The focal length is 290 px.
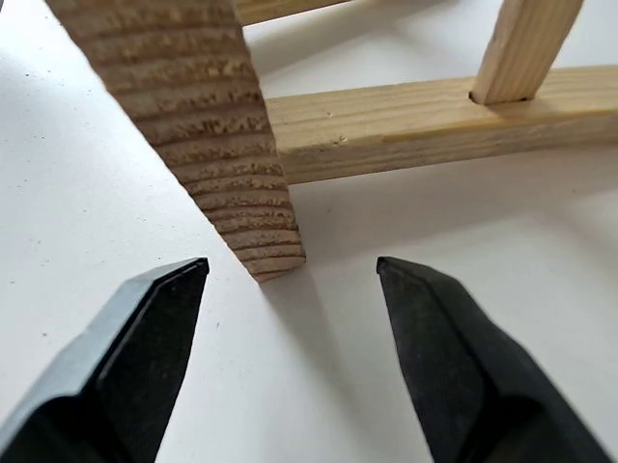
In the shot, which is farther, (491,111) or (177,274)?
(491,111)

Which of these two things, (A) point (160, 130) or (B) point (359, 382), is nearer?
(A) point (160, 130)

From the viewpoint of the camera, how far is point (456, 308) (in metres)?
0.063

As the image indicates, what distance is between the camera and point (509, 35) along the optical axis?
9.9 centimetres

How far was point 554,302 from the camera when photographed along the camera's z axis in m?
0.110

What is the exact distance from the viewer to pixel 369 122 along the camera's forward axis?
117 millimetres

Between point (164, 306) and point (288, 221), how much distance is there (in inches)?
1.76

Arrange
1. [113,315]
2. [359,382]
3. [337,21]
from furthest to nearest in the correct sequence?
1. [337,21]
2. [359,382]
3. [113,315]

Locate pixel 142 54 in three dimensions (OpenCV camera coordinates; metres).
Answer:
(-0.029, -0.034, 0.052)

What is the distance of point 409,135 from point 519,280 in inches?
2.81

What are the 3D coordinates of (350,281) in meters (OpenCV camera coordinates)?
(0.019, 0.014, 0.122)

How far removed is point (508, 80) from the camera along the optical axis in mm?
114

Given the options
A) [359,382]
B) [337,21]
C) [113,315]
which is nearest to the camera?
[113,315]

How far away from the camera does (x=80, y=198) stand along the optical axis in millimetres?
153

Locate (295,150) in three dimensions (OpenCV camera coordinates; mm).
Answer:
(-3, -38, 114)

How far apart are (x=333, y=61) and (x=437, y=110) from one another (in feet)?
0.320

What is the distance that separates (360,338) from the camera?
0.111m

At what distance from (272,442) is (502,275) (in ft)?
0.346

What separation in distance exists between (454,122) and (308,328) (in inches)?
3.97

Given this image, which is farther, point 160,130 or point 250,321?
point 250,321

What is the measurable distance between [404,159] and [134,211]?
130 millimetres

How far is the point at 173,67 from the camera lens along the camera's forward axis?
0.055 m

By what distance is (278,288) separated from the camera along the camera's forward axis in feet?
0.401
